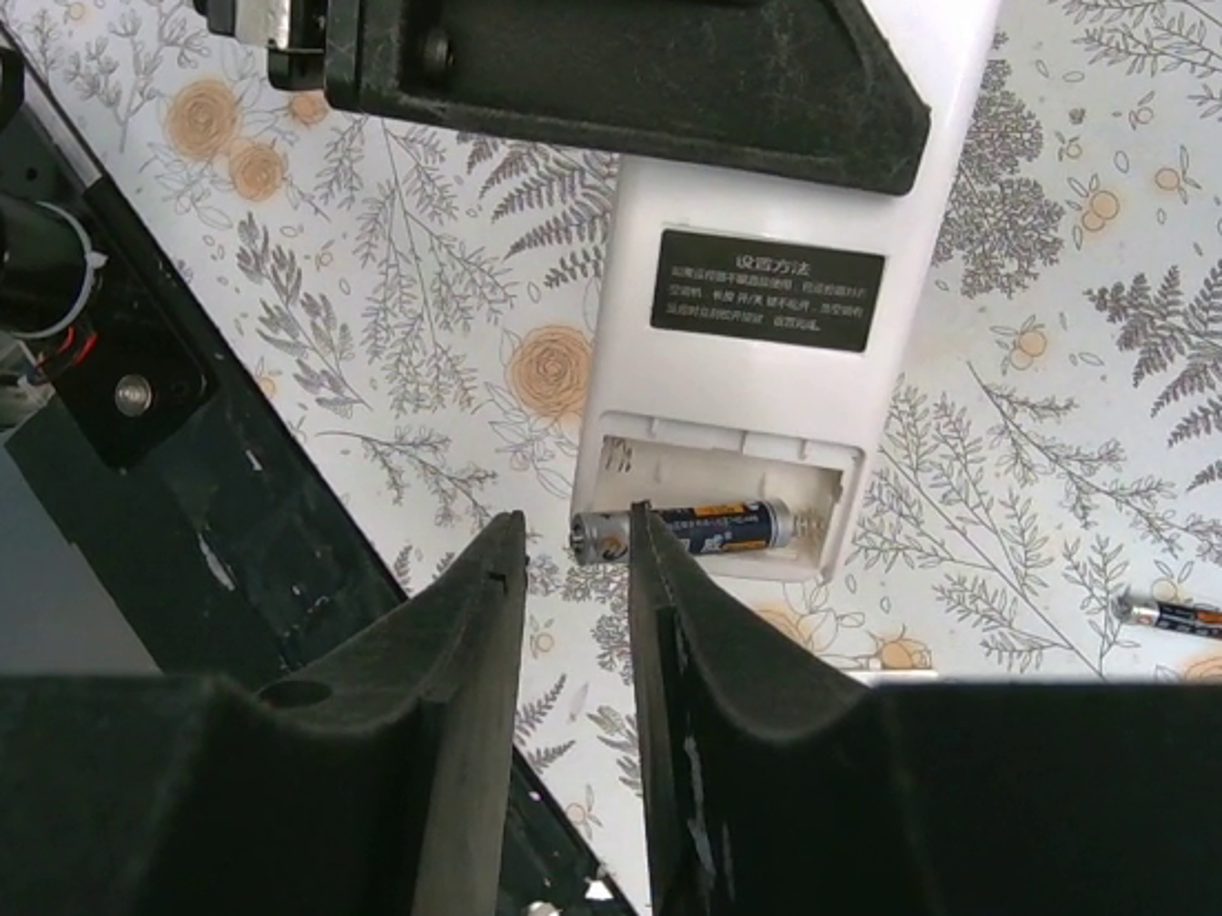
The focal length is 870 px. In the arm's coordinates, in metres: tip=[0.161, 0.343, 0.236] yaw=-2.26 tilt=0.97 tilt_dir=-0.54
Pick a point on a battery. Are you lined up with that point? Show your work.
Battery: pixel (732, 526)
Spot straight below the gripper: (592, 528)
Offset right in the picture ~ 0.026 m
Offset up in the picture ~ 0.000 m
Picture right, in the arm's axes = (cos(yaw), sin(yaw)) = (cos(-2.26), sin(-2.26)) = (-0.636, -0.772)
Picture up, in the arm's axes = (-sin(yaw), cos(yaw)) = (0.772, -0.636)
Move = offset right * picture right + offset up * picture up = 0.026 * (-0.636, -0.772) + 0.000 * (0.772, -0.636) = (-0.017, -0.020) m
Goal = tip + move = (0.161, 0.343) + (-0.017, -0.020) = (0.144, 0.323) m
Distance to move = sqrt((-0.017)**2 + (-0.020)**2) = 0.026 m
Lined up (within 0.02 m)? 0.026 >= 0.02, so no
